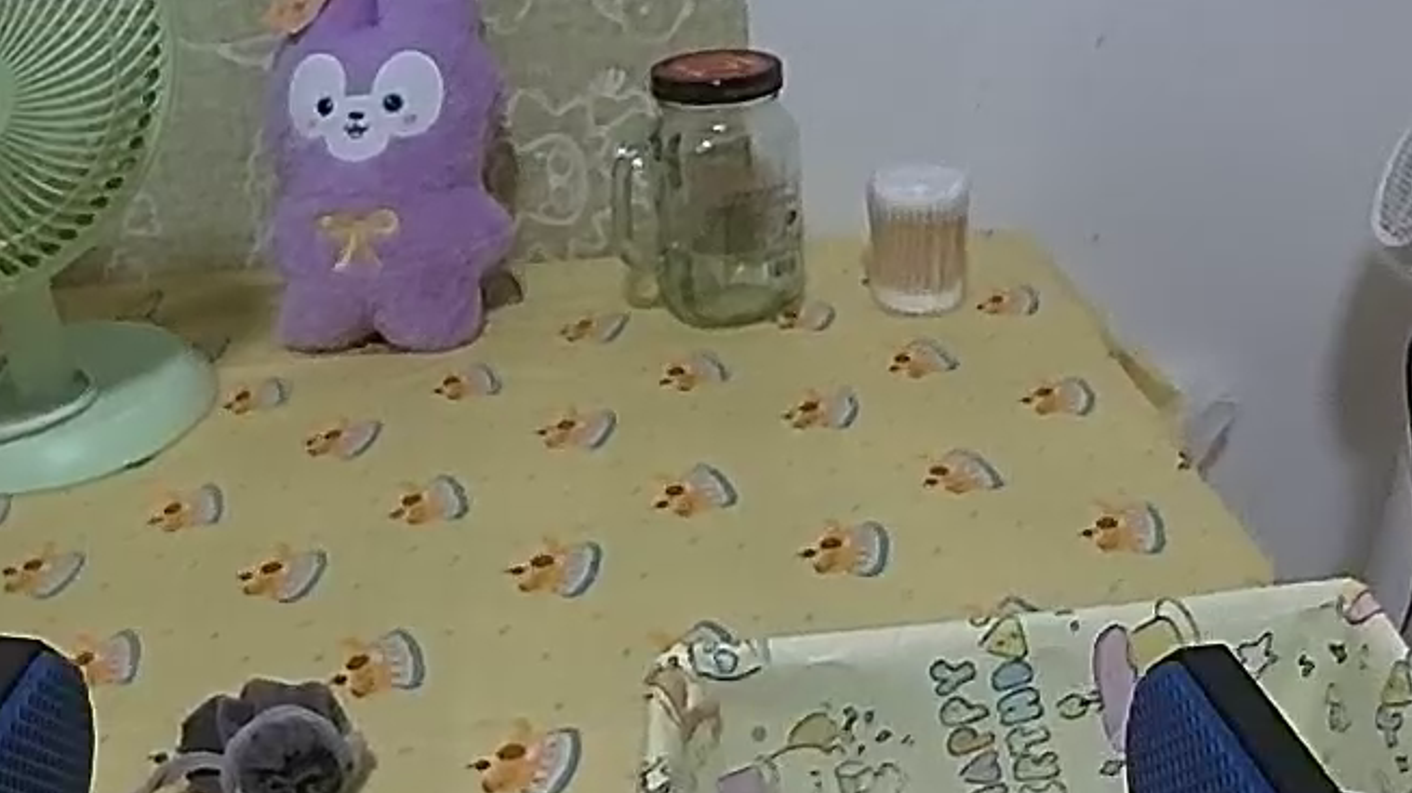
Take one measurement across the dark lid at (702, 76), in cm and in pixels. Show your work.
Actual size ≈ 6.9 cm
Edges: (649, 76), (781, 76)
Apparent size = 781 − 649 = 132 px
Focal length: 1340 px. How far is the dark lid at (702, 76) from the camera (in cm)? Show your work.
Depth = focal length × actual size / apparent size = 1340 × 6.9 / 132 = 70.0 cm
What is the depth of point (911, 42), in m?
0.795
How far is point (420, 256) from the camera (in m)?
0.716
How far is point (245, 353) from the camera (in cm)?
75.4
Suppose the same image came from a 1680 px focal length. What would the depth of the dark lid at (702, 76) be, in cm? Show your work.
Depth = focal length × actual size / apparent size = 1680 × 6.9 / 132 = 87.8 cm
